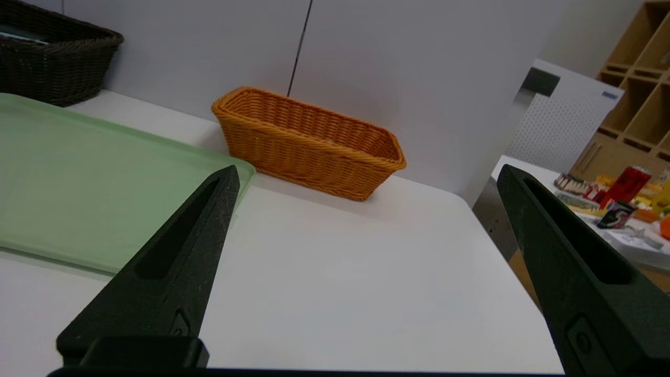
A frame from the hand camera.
From end to end, how long is the orange basket?
(1) 263 millimetres
(2) 494 millimetres
(3) 1745 millimetres
(4) 928 millimetres
1
depth from camera for the orange basket
(1) 484 millimetres
(2) 1520 millimetres
(3) 857 millimetres
(4) 2695 millimetres
1
